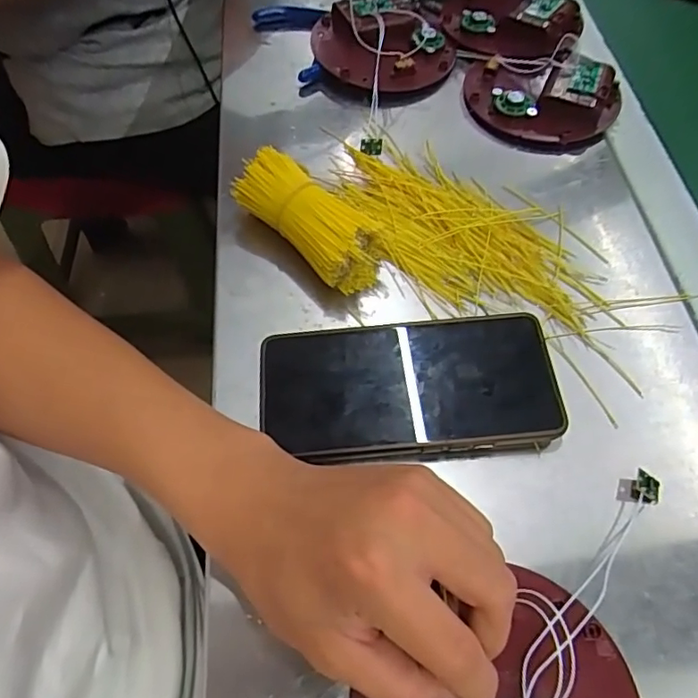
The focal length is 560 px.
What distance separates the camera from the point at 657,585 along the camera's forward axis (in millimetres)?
274

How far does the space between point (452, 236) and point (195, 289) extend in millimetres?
880

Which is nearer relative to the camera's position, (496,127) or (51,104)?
(496,127)

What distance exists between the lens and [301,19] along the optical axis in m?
0.51

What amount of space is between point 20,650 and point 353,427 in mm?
173

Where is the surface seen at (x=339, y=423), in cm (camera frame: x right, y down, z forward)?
(-0.5, 4.0, 30.2)

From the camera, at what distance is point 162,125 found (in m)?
0.69

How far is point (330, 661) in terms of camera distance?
0.703 feet

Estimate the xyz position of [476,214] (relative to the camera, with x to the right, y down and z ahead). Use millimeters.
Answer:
(85, -90, 374)

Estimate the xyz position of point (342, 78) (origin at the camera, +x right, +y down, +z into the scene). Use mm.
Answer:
(-5, -220, 454)

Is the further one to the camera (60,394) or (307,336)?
(307,336)

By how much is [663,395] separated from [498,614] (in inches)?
6.96

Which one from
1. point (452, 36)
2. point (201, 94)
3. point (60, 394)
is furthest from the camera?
point (201, 94)

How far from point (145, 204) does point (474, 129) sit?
1.917 feet

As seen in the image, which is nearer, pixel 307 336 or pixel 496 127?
pixel 307 336

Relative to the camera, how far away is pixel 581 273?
0.36m

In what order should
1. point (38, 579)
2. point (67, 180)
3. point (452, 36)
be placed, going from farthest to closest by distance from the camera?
point (67, 180) → point (452, 36) → point (38, 579)

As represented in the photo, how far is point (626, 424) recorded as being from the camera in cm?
31.2

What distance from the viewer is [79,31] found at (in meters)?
0.58

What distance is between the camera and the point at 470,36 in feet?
1.54

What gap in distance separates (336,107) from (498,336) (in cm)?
26.2

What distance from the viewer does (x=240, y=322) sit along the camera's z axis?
1.165ft
